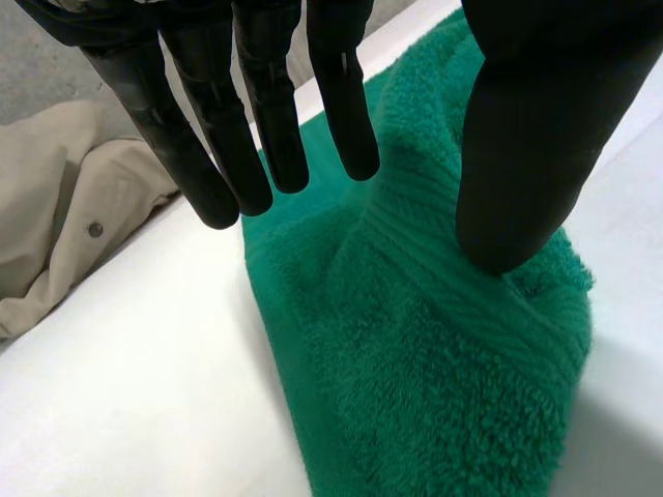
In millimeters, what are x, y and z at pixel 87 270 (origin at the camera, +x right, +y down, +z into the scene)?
(-264, 20, 435)

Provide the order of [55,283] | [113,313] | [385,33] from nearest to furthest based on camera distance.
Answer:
1. [113,313]
2. [55,283]
3. [385,33]

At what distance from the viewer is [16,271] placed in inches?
15.23

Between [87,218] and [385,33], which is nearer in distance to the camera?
[87,218]

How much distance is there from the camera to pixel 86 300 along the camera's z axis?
36.1 cm

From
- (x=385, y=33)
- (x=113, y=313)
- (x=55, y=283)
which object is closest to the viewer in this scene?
(x=113, y=313)

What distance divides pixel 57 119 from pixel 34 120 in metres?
0.03

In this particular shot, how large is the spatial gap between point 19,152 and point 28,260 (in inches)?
3.99

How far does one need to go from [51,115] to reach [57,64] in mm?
124

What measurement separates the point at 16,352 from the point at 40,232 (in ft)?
0.37

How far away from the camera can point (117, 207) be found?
441 mm

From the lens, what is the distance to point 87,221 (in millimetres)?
412

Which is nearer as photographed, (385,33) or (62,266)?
(62,266)

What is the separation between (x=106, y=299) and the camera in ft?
1.10

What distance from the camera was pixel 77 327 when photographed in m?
0.32

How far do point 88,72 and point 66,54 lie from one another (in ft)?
0.09

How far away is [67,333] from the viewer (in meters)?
0.32

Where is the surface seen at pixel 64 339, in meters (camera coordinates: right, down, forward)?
(-0.212, 0.069, 0.319)

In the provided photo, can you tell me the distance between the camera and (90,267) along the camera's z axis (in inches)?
17.36

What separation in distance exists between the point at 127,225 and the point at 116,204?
37 millimetres

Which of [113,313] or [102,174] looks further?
[102,174]

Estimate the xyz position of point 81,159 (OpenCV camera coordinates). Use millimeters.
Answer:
(-260, -96, 418)

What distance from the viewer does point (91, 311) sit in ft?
1.09
